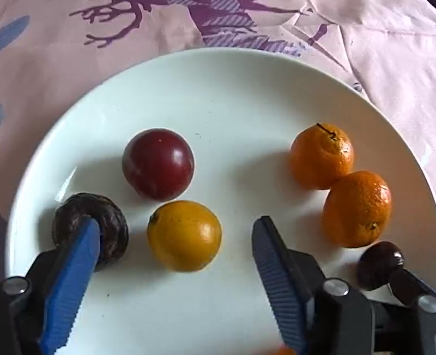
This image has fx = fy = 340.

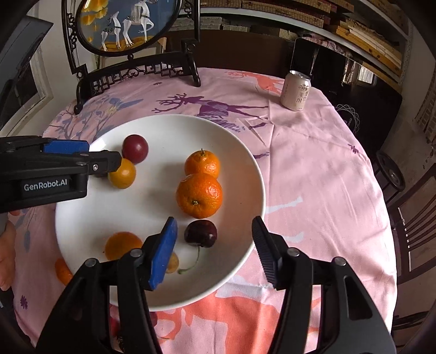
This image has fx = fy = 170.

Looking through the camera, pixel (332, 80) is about 161.4 centimetres away.
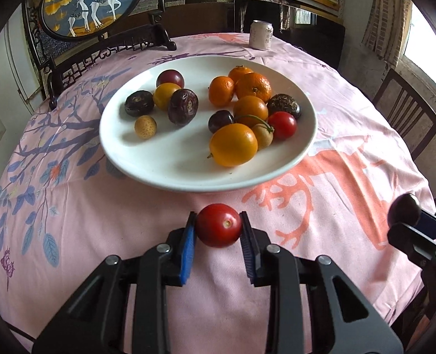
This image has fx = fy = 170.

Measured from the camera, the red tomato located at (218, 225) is 10.0 centimetres away.
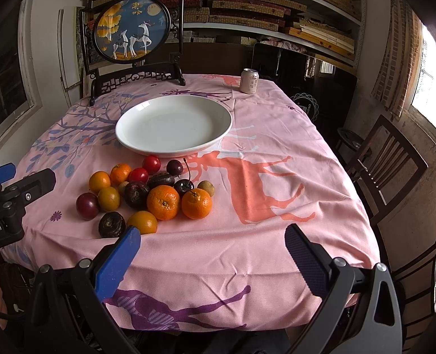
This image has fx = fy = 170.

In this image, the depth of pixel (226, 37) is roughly 107.3 centimetres.
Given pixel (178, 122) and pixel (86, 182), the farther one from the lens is pixel (178, 122).
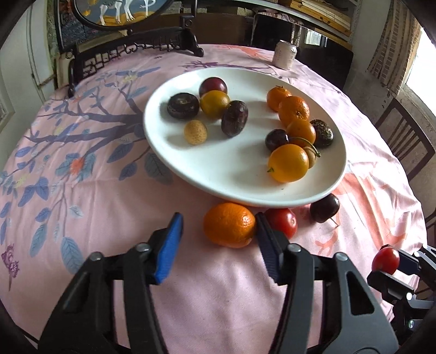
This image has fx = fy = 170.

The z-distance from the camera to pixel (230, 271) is 11.2 centimetres.
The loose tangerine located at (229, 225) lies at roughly 10.2 centimetres from the camera.
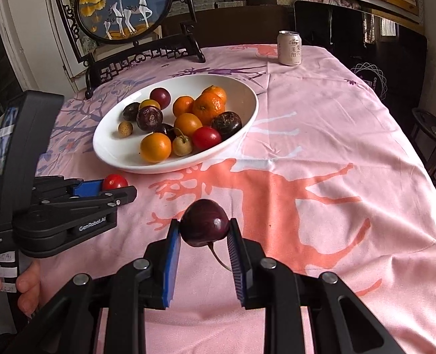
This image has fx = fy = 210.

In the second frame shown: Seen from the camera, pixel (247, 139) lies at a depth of 25.9 centimetres.
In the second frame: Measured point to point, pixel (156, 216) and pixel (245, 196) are 9.9 centimetres apart.
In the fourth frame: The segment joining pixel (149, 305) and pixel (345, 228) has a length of 29.7 centimetres.
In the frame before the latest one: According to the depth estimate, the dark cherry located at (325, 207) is 12.6 centimetres from the camera.
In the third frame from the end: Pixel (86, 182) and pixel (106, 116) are 27.4 centimetres apart.
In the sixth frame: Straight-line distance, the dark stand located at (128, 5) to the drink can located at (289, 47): 47.9 centimetres.
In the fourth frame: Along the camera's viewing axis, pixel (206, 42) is 100.2 centimetres out.
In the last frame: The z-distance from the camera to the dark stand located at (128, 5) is 40.5 centimetres.
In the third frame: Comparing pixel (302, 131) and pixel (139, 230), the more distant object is pixel (302, 131).
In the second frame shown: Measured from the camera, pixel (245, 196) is 17.5 centimetres away.
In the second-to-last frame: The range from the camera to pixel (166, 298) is 9.4 centimetres.
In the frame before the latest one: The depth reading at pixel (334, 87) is 37.8 centimetres.
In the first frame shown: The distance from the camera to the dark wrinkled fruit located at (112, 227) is 16.0 centimetres.
